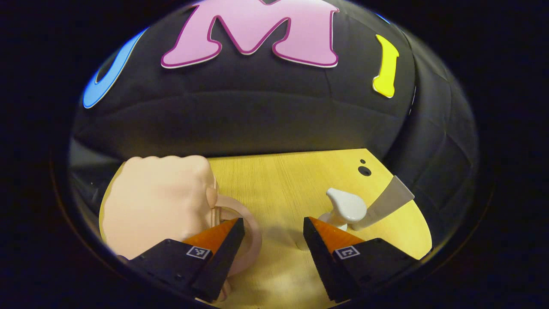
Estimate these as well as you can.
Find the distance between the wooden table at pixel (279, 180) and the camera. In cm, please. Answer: 38.5 cm.
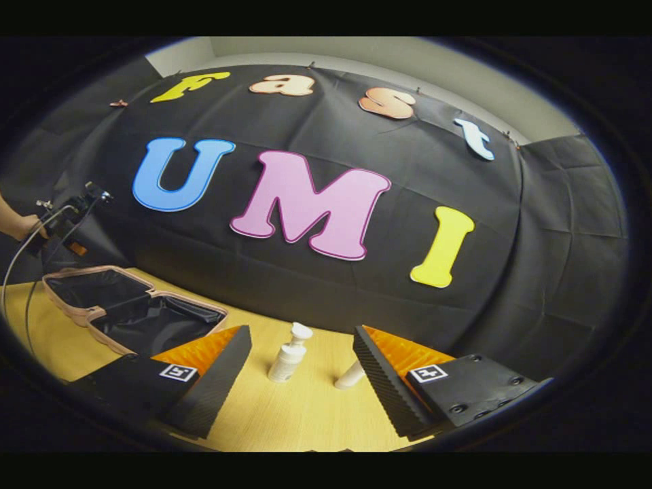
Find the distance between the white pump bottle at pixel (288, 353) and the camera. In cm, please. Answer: 30.7 cm.
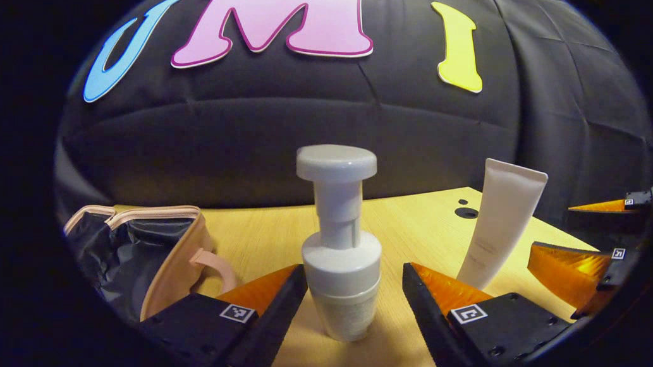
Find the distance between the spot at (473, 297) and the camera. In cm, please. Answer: 6.8 cm.
